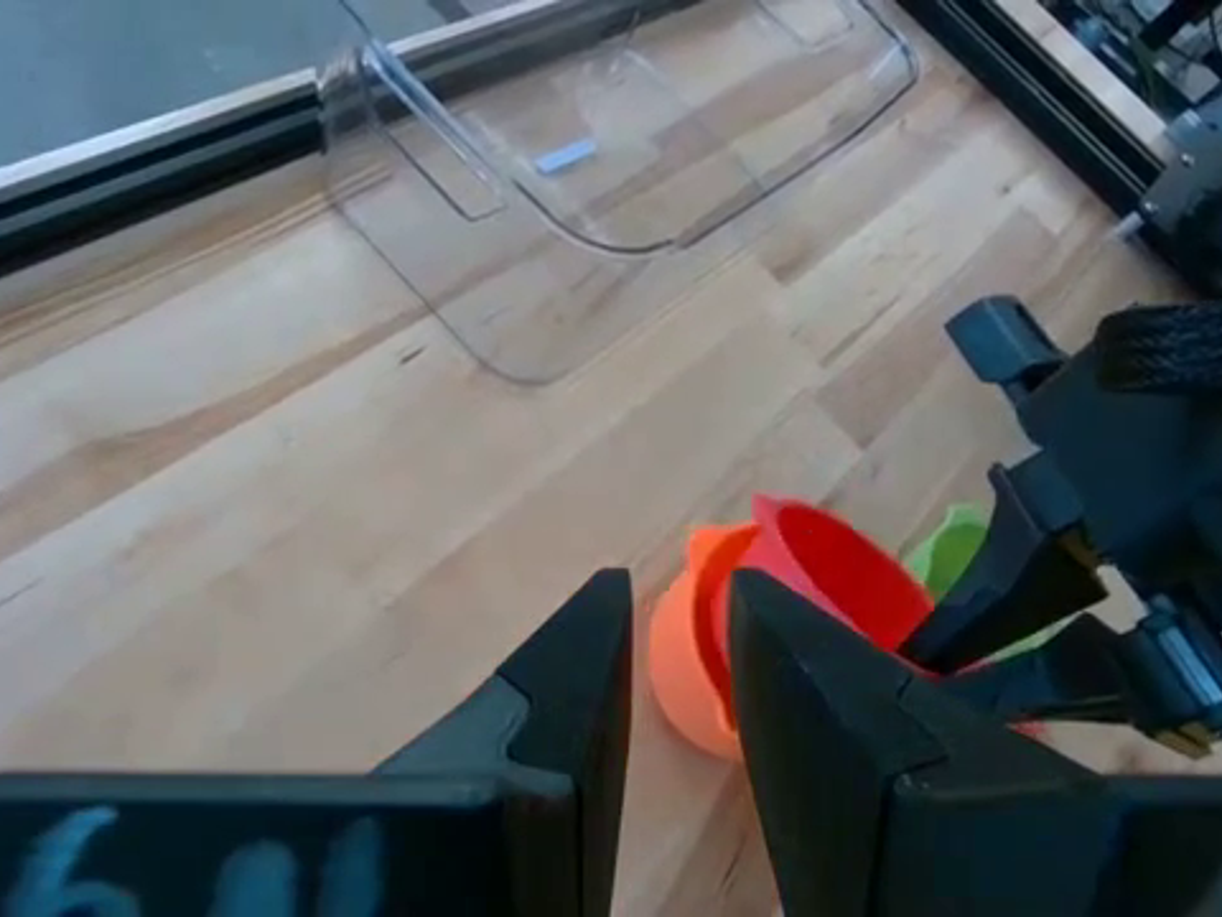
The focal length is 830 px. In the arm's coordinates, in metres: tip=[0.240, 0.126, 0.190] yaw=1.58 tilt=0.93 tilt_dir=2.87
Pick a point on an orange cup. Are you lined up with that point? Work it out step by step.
Orange cup: pixel (686, 668)
Going straight down, the gripper lands at: (434, 811)
Offset right in the image ≈ 0.074 m
Offset up in the image ≈ 0.044 m
Image right, in the arm's axes = (cos(yaw), sin(yaw)) = (cos(1.58), sin(1.58)) = (-0.009, 1.000)
Image up, in the arm's axes = (-sin(yaw), cos(yaw)) = (-1.000, -0.009)
Move = offset right × image right + offset up × image up = 0.074 × (-0.009, 1.000) + 0.044 × (-1.000, -0.009) = (-0.045, 0.074) m
Target = tip + move = (0.240, 0.126) + (-0.045, 0.074) = (0.195, 0.200) m
Distance to move = √((-0.045)² + 0.074²) = 0.087 m
Lined up (within 0.02 m)? 0.087 ≥ 0.02, so no
